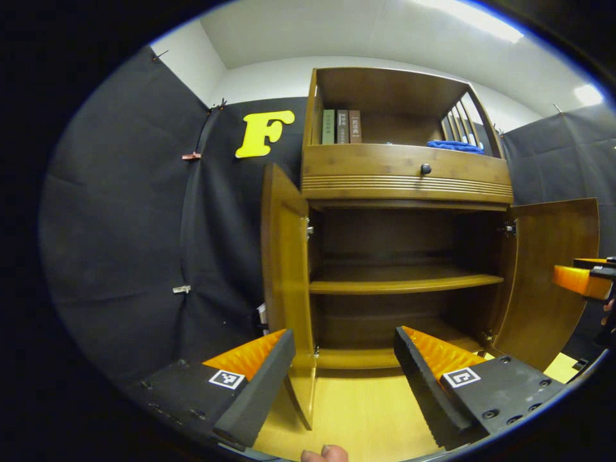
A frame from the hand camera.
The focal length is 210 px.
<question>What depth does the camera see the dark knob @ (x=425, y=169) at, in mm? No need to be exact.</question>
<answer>Approximately 392 mm.</answer>
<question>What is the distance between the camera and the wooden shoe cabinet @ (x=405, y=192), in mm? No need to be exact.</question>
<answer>Approximately 422 mm.</answer>
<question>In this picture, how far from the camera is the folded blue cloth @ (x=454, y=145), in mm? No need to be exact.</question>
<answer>Approximately 467 mm.</answer>
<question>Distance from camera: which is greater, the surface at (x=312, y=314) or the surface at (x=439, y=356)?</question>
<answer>The surface at (x=312, y=314).</answer>
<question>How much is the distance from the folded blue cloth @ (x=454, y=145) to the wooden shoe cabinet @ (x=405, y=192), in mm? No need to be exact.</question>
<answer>Approximately 308 mm.</answer>
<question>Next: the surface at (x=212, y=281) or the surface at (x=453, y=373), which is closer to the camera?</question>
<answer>The surface at (x=453, y=373).</answer>
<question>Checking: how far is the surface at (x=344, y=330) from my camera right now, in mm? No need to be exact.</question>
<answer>Approximately 736 mm.</answer>
